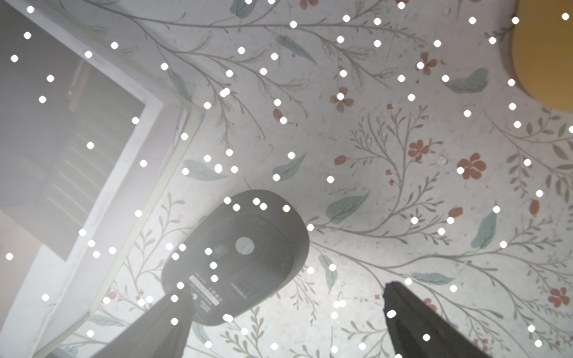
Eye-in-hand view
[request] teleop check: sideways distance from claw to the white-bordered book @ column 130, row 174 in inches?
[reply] 3.1 to the left
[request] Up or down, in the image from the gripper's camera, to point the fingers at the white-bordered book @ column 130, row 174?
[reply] up
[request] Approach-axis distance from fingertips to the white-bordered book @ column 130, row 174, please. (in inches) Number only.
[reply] 1.1
